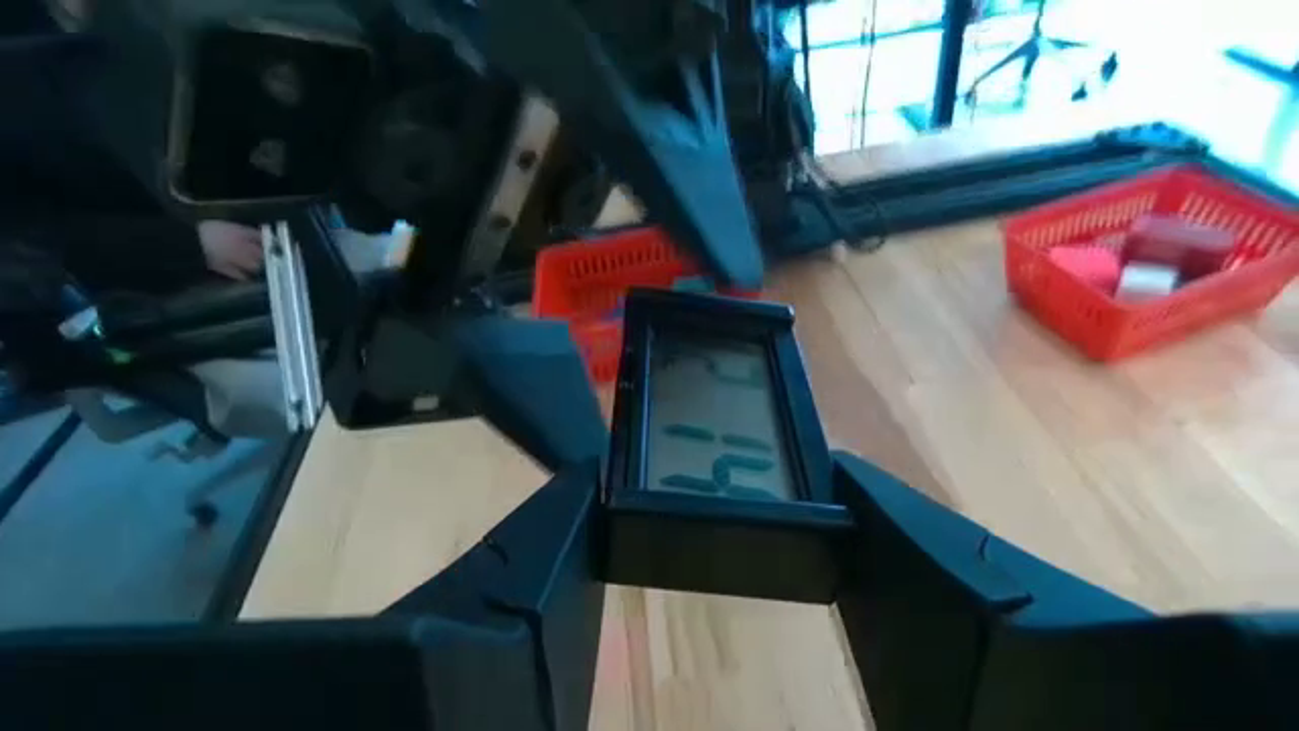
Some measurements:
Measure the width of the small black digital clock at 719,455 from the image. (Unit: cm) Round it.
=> 3
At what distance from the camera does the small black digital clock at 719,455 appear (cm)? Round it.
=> 10
